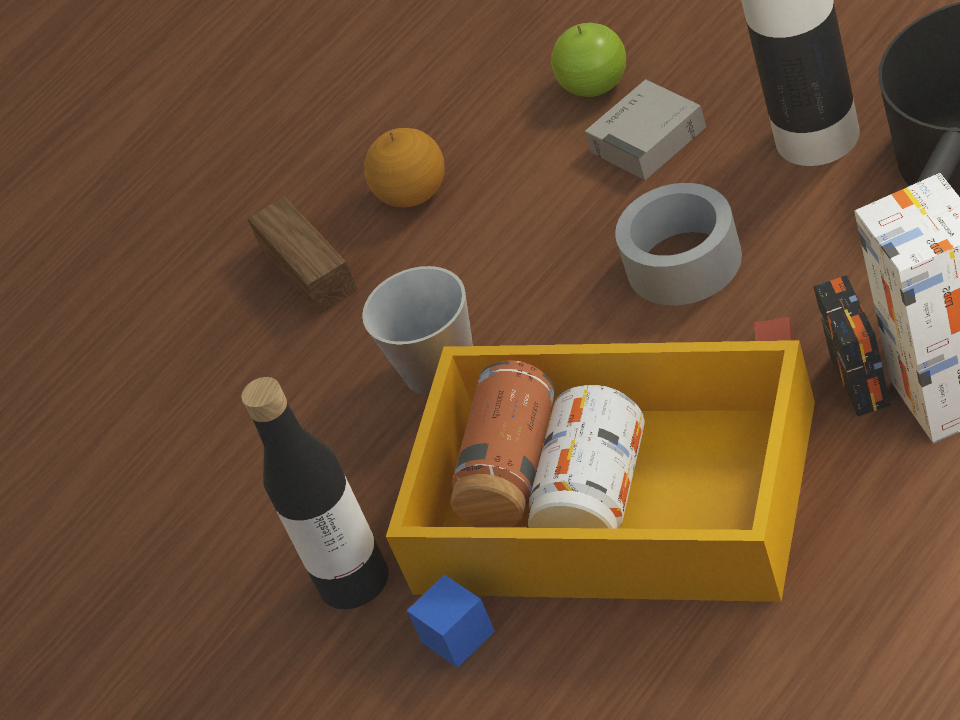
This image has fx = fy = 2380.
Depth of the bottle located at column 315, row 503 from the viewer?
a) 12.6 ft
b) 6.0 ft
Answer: b)
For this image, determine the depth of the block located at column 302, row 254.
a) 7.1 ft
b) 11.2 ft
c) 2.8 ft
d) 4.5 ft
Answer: a)
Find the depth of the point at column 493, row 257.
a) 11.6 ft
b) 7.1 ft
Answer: b)
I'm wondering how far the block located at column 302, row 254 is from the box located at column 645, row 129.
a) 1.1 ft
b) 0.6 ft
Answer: a)
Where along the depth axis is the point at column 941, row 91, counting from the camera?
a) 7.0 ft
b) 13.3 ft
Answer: a)
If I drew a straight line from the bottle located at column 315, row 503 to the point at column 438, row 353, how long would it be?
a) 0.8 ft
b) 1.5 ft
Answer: a)
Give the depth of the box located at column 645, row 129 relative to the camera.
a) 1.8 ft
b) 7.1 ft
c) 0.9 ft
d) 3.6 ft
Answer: b)
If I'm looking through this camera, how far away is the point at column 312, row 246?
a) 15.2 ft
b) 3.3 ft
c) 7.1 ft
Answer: c)
